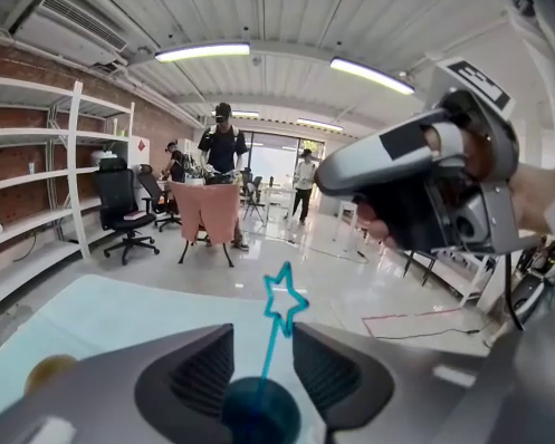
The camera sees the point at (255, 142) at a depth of 16ft.
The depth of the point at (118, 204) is 5ft.
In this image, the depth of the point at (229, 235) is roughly 5ft.
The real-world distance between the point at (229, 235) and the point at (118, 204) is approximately 5ft.
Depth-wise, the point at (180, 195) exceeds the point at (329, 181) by 4ft.
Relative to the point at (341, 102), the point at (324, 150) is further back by 6ft.
